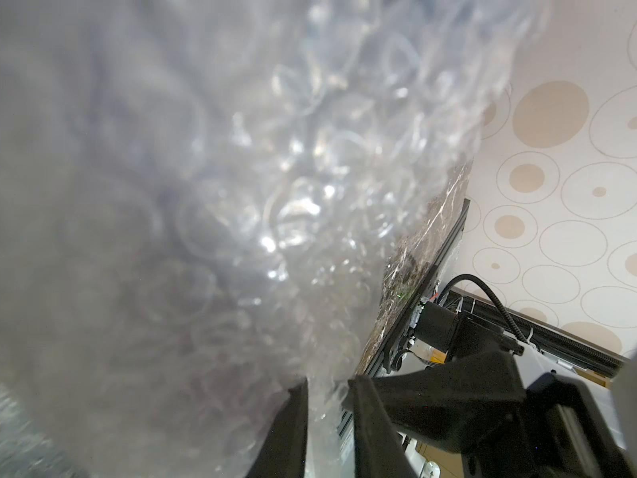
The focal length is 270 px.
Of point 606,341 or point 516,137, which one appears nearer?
point 516,137

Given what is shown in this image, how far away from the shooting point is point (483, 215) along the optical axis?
23.91 inches

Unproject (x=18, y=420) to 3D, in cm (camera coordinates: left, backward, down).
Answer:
(7.2, -6.7, 4.1)

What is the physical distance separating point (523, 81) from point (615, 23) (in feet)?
0.369

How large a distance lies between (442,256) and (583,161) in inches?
11.22

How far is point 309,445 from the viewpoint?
5.20 inches

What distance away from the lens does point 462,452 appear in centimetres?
13.9

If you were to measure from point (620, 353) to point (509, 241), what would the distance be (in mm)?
344

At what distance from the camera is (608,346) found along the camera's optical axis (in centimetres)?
58.9

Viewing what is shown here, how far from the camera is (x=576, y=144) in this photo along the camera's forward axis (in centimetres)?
45.0

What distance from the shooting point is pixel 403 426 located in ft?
0.417

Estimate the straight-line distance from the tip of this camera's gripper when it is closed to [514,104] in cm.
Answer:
58.5

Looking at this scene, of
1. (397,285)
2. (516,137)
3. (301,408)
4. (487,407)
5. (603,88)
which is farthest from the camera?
(516,137)

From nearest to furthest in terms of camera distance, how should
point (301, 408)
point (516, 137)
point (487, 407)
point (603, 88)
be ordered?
point (301, 408)
point (487, 407)
point (603, 88)
point (516, 137)

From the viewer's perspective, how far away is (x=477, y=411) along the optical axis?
0.109 metres

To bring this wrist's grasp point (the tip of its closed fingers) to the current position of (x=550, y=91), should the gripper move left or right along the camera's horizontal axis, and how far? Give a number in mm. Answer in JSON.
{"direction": "right", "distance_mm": 387}

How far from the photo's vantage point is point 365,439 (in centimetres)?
6.7

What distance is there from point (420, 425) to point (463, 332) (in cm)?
31.6

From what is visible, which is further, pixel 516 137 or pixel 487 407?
pixel 516 137

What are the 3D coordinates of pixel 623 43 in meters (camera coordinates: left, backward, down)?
(-0.438, -0.365, -0.262)

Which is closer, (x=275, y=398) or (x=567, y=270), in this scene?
(x=275, y=398)

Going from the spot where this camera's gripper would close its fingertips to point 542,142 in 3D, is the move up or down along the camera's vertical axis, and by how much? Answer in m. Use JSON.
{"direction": "up", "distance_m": 0.218}

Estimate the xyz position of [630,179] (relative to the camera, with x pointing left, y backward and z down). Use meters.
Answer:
(-0.532, -0.433, -0.094)

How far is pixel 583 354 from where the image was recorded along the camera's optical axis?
59.0 centimetres

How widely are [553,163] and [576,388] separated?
1.774 ft

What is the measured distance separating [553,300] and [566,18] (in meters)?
0.538

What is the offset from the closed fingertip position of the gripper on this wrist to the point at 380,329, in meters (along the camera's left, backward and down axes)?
(-0.076, -0.248, 0.059)
